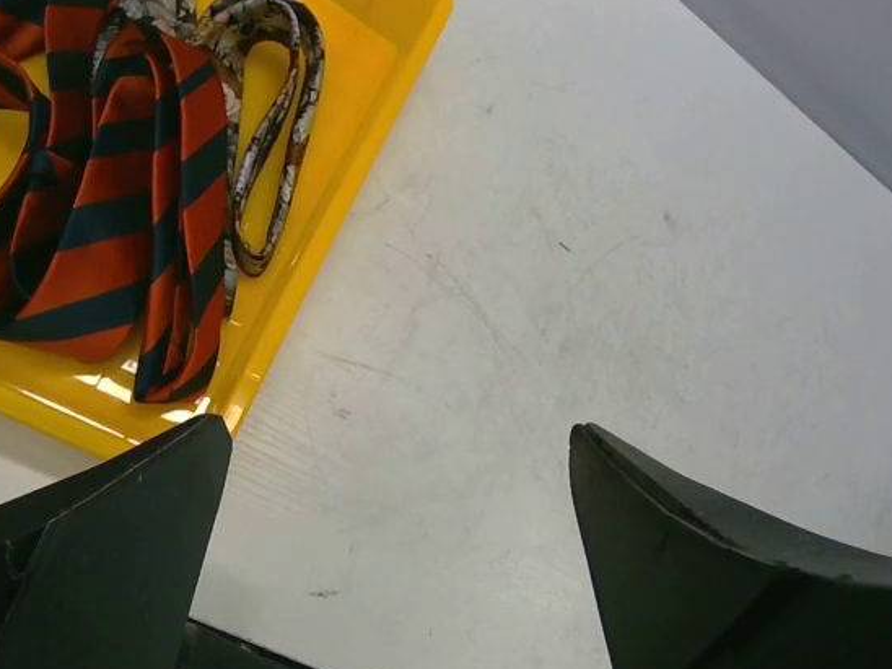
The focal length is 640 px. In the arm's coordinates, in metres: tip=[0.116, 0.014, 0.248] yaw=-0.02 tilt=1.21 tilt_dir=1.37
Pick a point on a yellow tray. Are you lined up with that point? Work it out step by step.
Yellow tray: at (383, 12)
Spot straight below the gripper: (228, 496)
Error right in the picture: about 0.068 m
Error up in the picture: about 0.337 m
Picture right, in the arm's axes = (cos(yaw), sin(yaw)) = (cos(-0.02), sin(-0.02)) = (1.000, -0.020)
Picture up, in the arm's axes = (-sin(yaw), cos(yaw)) = (0.020, 1.000)
Move = error right * picture right + error up * picture up = 0.068 * (1.000, -0.020) + 0.337 * (0.020, 1.000) = (0.075, 0.336) m
Goal = tip + move = (0.116, 0.014) + (0.075, 0.336) = (0.191, 0.350) m
Length of the move = sqrt(0.075^2 + 0.336^2) = 0.344 m
Lined up (within 0.02 m)? 0.344 >= 0.02, so no
